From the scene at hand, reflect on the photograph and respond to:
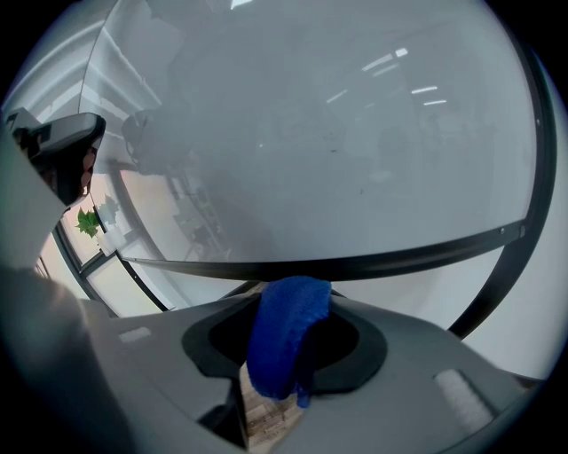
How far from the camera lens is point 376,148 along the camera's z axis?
0.172 feet

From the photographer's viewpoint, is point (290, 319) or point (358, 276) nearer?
point (290, 319)

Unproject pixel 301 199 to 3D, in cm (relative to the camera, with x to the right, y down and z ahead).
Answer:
(0.9, -1.5, 7.5)

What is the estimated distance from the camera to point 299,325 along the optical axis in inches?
2.47

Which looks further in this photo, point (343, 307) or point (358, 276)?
point (358, 276)

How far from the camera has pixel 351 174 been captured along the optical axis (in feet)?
0.201

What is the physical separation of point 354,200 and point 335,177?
16 millimetres

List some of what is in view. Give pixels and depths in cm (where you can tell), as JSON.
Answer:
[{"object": "frame bar", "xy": [373, 263]}, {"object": "blue cloth", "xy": [286, 332], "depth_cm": 6.2}]

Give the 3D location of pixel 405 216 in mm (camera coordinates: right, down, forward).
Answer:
(66, -5, 60)

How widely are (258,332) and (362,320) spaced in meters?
0.058

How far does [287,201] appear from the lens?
3.08 inches

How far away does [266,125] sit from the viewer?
0.200ft

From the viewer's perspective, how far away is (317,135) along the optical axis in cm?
5.8

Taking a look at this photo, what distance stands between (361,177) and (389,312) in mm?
75

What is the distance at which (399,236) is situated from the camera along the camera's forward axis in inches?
2.55

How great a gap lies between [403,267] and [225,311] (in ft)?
0.346

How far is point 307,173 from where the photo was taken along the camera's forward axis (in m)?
0.068
